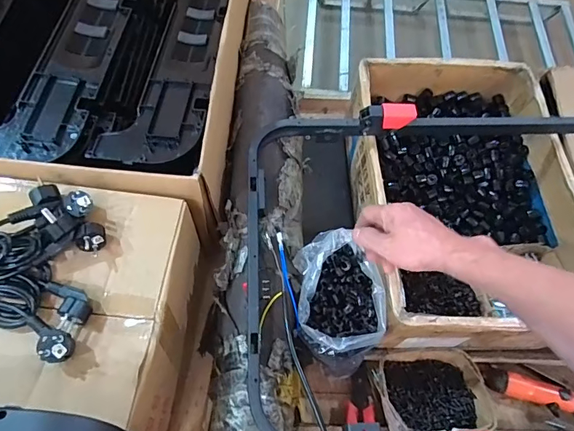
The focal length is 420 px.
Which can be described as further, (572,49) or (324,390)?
(572,49)

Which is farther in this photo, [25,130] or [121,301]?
[25,130]

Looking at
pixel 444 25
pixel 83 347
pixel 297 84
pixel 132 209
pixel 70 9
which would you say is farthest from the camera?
pixel 444 25

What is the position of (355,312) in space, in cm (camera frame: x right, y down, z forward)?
(10.1, 14.4, 62.8)

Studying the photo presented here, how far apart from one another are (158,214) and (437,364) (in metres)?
0.543

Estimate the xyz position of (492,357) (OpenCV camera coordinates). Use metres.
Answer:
(0.371, 0.258, 0.776)

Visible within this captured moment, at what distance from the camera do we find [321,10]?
7.424 ft

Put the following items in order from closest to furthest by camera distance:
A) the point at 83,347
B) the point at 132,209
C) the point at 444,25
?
the point at 83,347, the point at 132,209, the point at 444,25

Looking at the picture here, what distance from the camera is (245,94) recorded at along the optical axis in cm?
77.0

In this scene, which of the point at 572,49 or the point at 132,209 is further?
the point at 572,49

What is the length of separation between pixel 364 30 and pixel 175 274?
7.027 ft

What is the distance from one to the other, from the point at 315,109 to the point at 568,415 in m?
0.825

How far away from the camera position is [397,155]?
34.73 inches

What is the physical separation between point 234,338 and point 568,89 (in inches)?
34.71

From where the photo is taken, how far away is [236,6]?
78.3cm

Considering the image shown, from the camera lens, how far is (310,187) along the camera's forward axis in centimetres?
109.5

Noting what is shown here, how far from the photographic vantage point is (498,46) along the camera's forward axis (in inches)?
85.47

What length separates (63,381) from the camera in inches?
18.62

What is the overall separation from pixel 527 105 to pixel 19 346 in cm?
96.1

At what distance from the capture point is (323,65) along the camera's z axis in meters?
2.153

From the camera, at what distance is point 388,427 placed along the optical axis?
26.81 inches

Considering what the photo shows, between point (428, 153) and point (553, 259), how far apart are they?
29.9 centimetres

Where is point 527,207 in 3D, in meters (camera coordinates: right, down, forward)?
(0.466, -0.015, 0.835)
